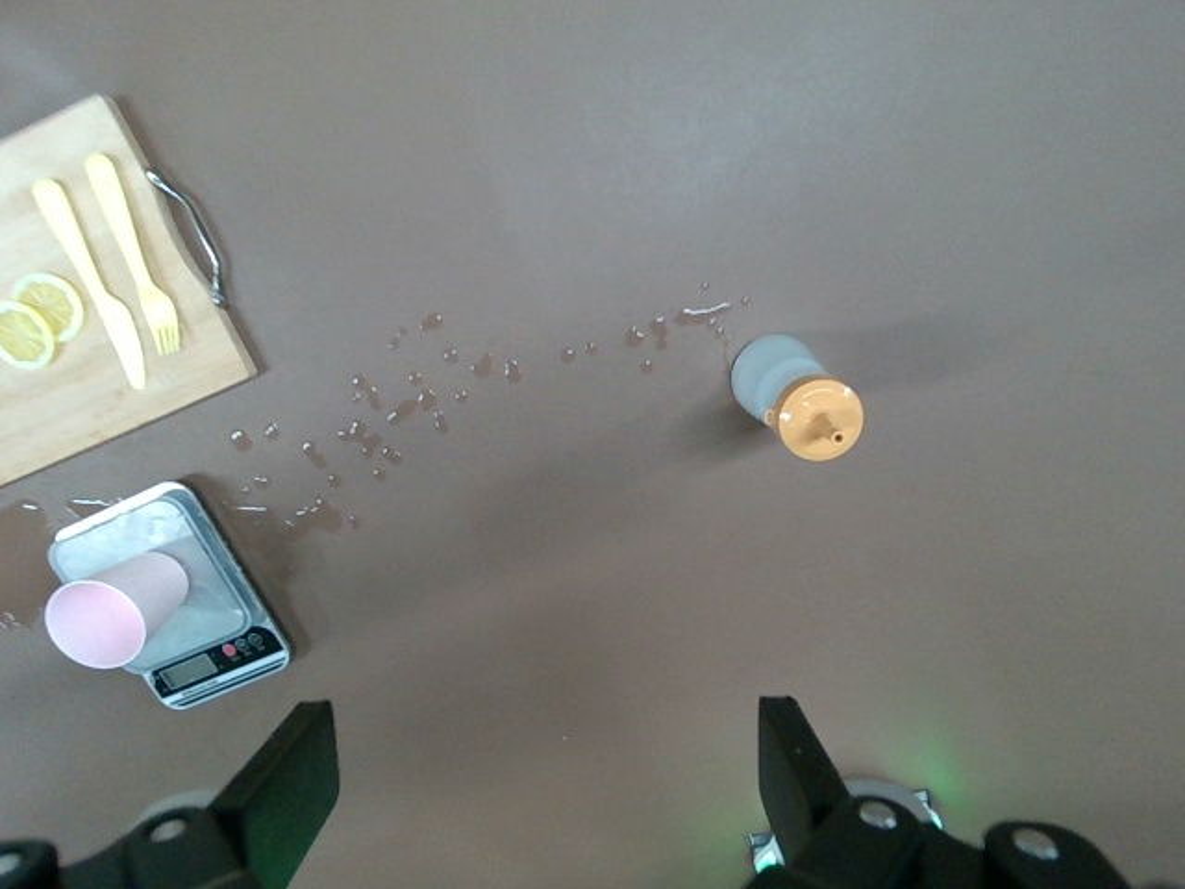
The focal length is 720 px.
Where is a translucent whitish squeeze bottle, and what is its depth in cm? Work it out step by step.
Pixel: (784, 388)
Edge pixels: (770, 425), (824, 369)
Apparent size = √((824 - 770)² + (425 - 369)²) = 78 px
True size ≈ 5.1 cm
Distance = focal length · true size / apparent size = 720 · 5.1 / 78 = 47.1 cm
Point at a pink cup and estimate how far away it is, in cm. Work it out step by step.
Pixel: (100, 619)
Edge pixels: (104, 570), (137, 655)
Apparent size = √((137 - 104)² + (655 - 570)²) = 91 px
True size ≈ 7.1 cm
Distance = focal length · true size / apparent size = 720 · 7.1 / 91 = 56.2 cm
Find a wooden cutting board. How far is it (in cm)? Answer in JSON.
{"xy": [63, 408], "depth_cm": 61.8}
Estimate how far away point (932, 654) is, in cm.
66.7
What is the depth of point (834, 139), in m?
0.551
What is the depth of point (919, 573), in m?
0.645
